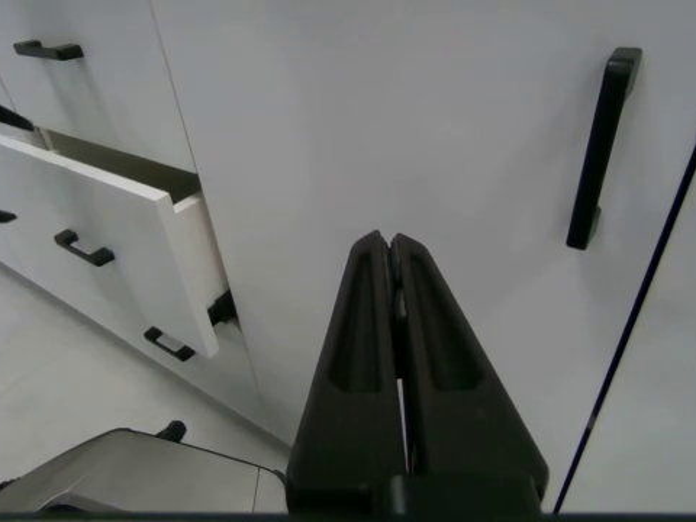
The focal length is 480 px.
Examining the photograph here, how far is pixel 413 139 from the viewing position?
0.304 m

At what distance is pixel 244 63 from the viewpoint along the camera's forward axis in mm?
354

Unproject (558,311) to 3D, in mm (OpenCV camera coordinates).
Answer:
(140, 33, 311)

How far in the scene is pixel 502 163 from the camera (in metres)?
0.277

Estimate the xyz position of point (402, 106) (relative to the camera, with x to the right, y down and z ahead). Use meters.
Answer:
(0.034, -0.096, 0.296)

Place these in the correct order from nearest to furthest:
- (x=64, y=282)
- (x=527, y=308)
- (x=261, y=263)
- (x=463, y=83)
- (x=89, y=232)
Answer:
1. (x=463, y=83)
2. (x=527, y=308)
3. (x=261, y=263)
4. (x=89, y=232)
5. (x=64, y=282)

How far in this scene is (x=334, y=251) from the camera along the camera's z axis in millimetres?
410

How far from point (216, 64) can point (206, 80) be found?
0.022m

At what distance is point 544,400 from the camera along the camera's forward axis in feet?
1.191

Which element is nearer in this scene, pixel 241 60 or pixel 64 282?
pixel 241 60

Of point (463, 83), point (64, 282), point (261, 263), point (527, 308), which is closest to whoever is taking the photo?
point (463, 83)

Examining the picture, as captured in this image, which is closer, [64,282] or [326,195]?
[326,195]

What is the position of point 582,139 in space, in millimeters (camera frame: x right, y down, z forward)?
(122, -63, 245)

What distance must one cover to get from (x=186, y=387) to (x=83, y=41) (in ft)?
2.086

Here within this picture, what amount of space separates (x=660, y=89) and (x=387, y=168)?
0.164m

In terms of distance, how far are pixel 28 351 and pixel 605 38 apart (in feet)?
3.890

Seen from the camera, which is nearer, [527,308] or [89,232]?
[527,308]

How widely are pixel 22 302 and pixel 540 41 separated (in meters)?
1.278

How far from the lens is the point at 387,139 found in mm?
317

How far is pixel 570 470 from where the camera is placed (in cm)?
39.2

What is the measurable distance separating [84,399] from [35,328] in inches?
10.88

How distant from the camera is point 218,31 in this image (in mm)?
353

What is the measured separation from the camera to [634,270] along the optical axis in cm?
26.8
